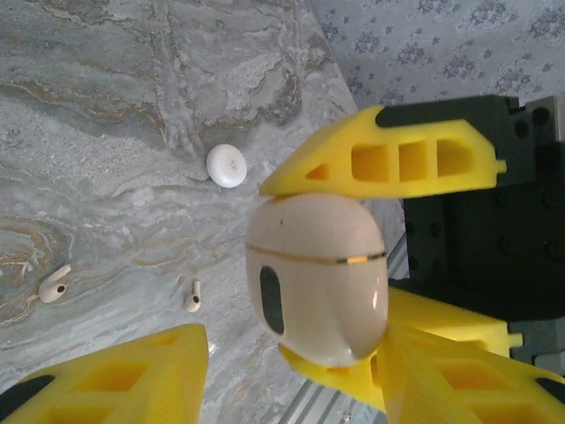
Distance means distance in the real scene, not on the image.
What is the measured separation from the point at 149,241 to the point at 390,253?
437 millimetres

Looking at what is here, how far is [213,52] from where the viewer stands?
0.428 m

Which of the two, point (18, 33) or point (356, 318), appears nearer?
point (356, 318)

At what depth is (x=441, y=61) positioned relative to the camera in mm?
600

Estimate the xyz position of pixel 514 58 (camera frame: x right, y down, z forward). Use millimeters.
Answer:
(359, -243, 541)

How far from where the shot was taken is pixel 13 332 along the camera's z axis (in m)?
0.246

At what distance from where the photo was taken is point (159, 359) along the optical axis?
0.072 m

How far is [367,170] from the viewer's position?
0.100 meters

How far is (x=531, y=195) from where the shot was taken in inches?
4.30

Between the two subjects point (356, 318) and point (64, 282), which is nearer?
point (356, 318)

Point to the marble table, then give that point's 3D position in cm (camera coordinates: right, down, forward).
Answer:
[106, 132], at (-16.7, -7.4, 31.9)

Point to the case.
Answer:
[318, 274]

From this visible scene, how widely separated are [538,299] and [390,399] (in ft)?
0.218

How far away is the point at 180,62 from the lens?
1.284 ft

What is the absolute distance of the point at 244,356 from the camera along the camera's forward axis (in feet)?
1.225

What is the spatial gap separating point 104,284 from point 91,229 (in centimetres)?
4.9

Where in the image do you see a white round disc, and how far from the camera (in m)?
(227, 165), 0.383 m

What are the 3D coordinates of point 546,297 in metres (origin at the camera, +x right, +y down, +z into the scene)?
(0.082, 0.027, 0.108)

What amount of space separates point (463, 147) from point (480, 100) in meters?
0.014

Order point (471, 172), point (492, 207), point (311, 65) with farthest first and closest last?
point (311, 65), point (492, 207), point (471, 172)
